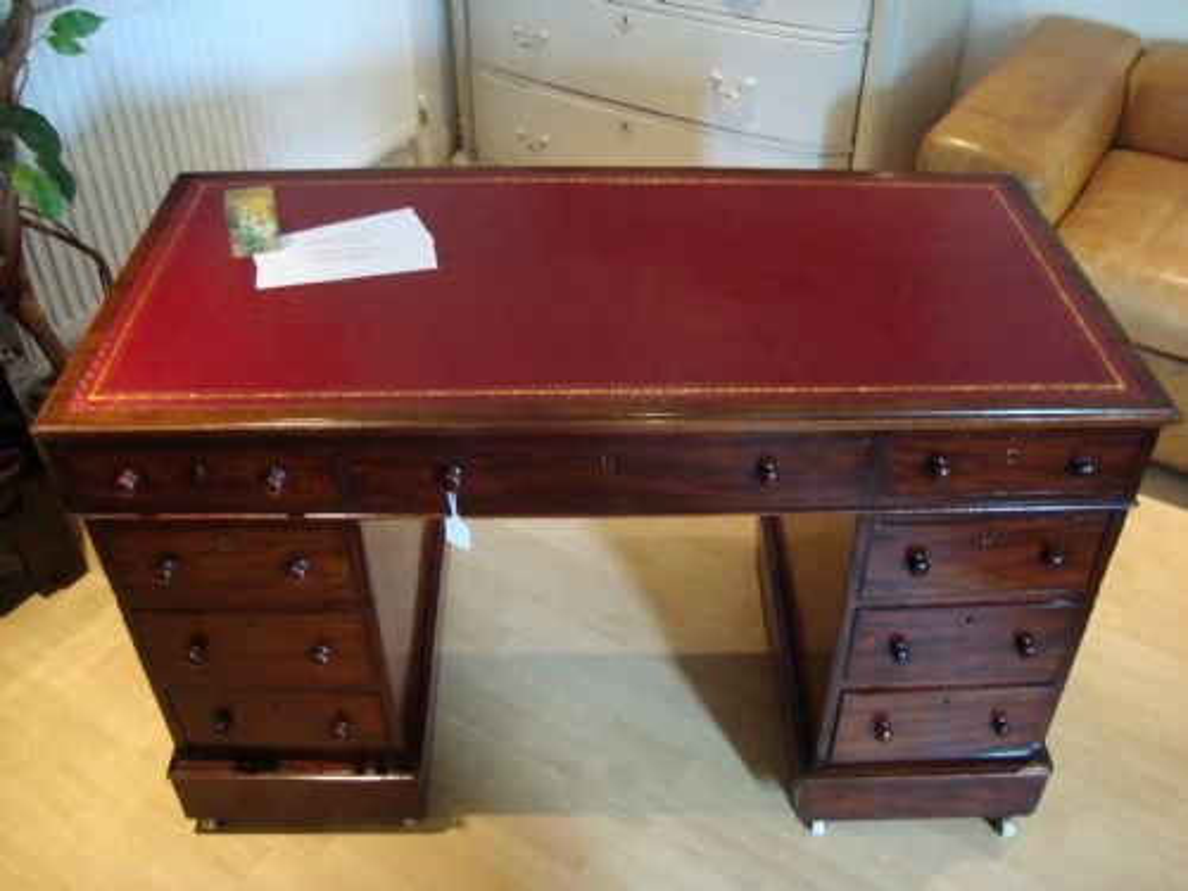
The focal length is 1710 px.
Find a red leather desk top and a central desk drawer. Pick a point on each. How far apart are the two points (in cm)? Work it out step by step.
Red leather desk top: pixel (618, 305), depth ≈ 200.6 cm
Central desk drawer: pixel (609, 476), depth ≈ 191.4 cm
Difference in the image plane ≈ 19.9 cm
Depth difference = 200.6 - 191.4 = 9.2 cm
Distance = √(difference in the image plane² + depth difference²) = √(19.9² + 9.2²) = 21.9 cm
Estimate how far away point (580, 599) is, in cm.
266.9
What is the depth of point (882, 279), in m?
2.059
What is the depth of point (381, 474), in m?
1.901
